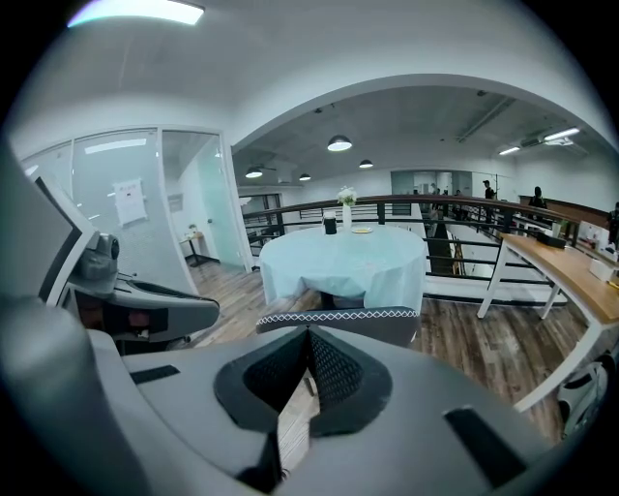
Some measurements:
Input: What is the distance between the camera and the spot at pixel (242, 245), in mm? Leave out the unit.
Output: 2269
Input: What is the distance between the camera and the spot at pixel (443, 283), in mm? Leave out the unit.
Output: 1259
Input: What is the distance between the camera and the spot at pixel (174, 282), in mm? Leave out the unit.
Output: 1393
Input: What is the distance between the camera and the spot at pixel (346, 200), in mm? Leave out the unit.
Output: 1081
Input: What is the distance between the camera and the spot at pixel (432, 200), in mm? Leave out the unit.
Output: 1027
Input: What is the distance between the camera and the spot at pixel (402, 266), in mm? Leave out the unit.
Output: 478
